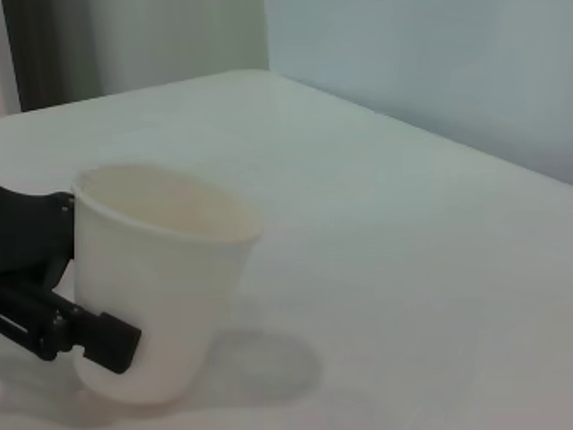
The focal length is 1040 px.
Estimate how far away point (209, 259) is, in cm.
39.5
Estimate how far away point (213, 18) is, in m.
1.308
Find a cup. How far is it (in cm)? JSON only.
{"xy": [166, 240], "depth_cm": 38.5}
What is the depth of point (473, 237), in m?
0.579
